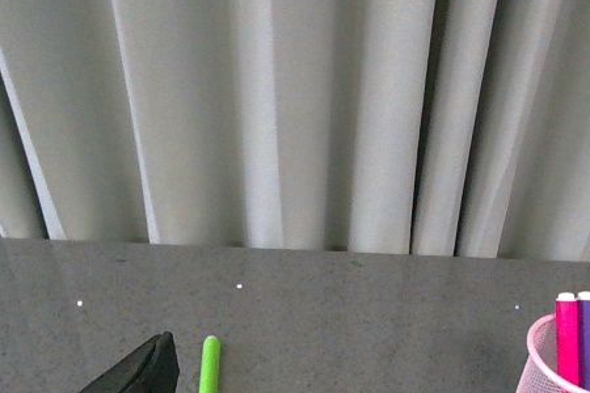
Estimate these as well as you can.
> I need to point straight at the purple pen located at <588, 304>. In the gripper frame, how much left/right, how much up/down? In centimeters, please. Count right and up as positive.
16.2, -14.1
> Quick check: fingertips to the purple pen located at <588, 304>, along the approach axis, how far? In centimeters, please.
20.7
